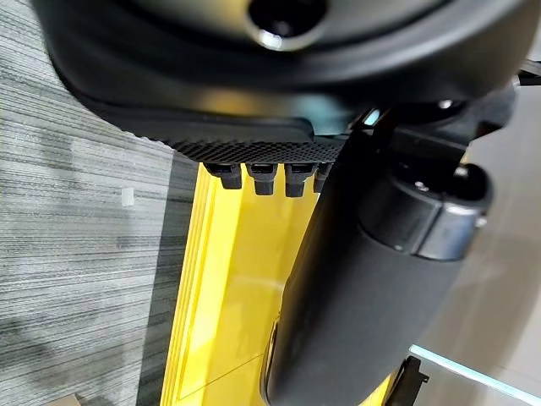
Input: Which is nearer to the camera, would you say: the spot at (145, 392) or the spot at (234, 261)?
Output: The spot at (234, 261).
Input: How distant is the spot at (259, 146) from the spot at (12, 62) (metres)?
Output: About 0.566 meters.
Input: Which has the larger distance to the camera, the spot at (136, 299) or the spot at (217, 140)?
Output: The spot at (136, 299).
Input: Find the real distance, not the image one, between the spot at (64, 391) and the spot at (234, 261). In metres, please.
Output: About 0.453 meters.
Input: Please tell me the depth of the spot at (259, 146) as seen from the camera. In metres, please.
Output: About 0.093 meters.
